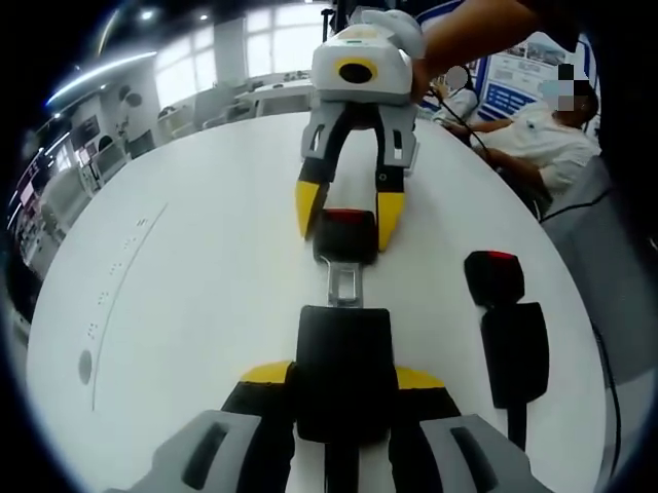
**In terms of distance to the camera, which is greater: point (476, 195) or point (332, 332)? Tell me briefly.**
Point (476, 195) is further.

**I'm wondering how far point (332, 332) is from point (476, 195). Roughly is fine. Tell me briefly.**
Just about 11 inches.

**Find the real distance, not the image one, between point (457, 262) and point (231, 111). Roughly is fine. Tell me briefly.**
I get 110 inches.

**From this vantage point, how far off is point (457, 262)? Roughly is fine. Tell me briefly.**
7 inches.

**How far into the scene is point (257, 272), counting from the camera? Roughly is fine. Tell me briefly.**
That's 7 inches.

**Depth to point (173, 195), please. Roughly is fine. Tell me briefly.**
10 inches.

**What's the depth to point (231, 111)? Roughly is fine. Tell me briefly.**
It's 72 inches away.

